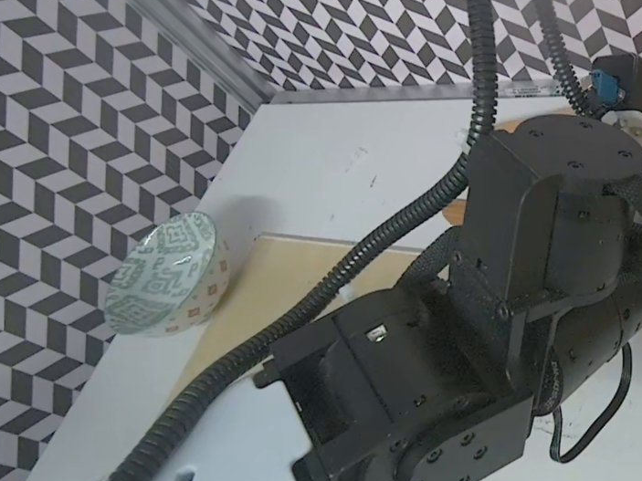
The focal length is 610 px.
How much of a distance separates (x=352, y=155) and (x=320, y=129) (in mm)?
71

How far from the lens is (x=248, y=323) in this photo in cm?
63.7

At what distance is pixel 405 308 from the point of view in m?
0.246

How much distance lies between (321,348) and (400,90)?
496mm

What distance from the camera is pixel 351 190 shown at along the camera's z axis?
2.150ft

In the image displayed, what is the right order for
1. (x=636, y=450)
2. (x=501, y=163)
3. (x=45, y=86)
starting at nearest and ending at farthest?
(x=501, y=163) → (x=636, y=450) → (x=45, y=86)

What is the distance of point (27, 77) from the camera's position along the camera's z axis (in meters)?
0.741

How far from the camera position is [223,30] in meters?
0.770

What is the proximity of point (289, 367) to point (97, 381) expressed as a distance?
0.532 metres

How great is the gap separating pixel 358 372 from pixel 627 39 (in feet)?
1.253

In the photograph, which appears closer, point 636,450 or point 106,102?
point 636,450

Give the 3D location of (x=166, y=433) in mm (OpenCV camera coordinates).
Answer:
(-45, 58, 239)

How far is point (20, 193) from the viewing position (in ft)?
2.476

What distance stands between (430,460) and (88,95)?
0.667 metres

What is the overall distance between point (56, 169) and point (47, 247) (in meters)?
0.076

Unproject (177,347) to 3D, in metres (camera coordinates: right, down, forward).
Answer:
(-0.121, 0.091, 0.682)

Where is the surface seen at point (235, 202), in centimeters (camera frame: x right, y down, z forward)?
(-8.2, -4.1, 74.8)

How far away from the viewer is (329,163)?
2.281ft

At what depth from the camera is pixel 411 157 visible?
0.632 metres

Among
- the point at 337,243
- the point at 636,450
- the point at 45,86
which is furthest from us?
the point at 45,86

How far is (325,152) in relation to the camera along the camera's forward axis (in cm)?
70.7

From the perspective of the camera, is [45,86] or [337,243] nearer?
[337,243]
